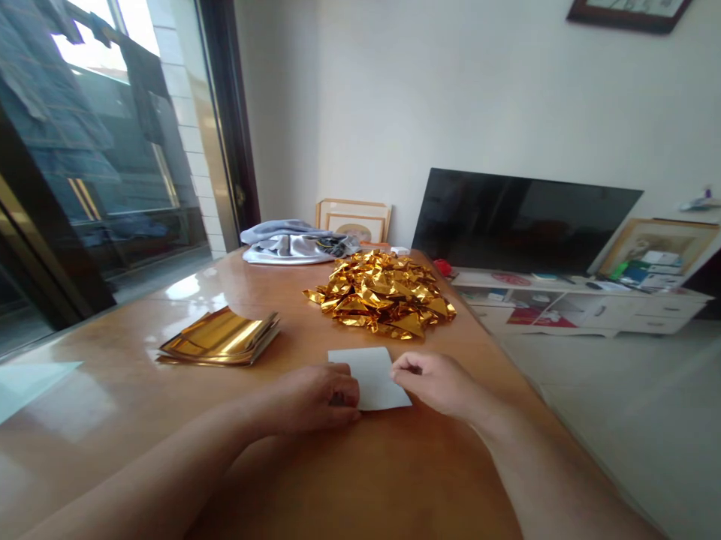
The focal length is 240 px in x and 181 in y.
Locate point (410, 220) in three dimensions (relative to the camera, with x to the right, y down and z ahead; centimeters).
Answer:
(32.0, -40.6, 148.8)

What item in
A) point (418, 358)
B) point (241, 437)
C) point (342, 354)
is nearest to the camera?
point (241, 437)

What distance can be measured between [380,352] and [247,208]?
136.0 centimetres

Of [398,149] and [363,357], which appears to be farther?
[398,149]

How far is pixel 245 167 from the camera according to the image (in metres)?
1.274

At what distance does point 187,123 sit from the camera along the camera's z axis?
1.175m

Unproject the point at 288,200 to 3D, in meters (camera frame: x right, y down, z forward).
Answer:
(-0.457, -0.596, 1.620)

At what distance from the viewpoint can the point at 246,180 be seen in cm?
130.3

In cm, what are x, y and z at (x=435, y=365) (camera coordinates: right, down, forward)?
(9.2, 15.5, 27.9)

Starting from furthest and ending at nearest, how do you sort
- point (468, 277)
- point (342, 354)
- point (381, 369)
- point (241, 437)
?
point (468, 277)
point (342, 354)
point (381, 369)
point (241, 437)

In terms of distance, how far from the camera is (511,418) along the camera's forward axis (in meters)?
0.217

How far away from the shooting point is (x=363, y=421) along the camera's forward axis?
0.969 ft

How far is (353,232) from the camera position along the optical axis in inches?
64.30

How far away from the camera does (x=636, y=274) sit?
1627 millimetres

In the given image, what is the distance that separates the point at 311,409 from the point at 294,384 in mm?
38

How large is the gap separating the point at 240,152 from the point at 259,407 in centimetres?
143.6

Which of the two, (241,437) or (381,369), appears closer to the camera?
(241,437)

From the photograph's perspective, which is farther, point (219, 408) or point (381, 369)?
point (381, 369)

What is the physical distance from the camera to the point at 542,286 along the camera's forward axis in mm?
1484

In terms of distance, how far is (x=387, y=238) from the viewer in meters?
1.650

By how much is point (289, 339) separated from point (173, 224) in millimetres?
1732

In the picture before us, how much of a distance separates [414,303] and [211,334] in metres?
0.409

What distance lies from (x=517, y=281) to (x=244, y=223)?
174.5 centimetres
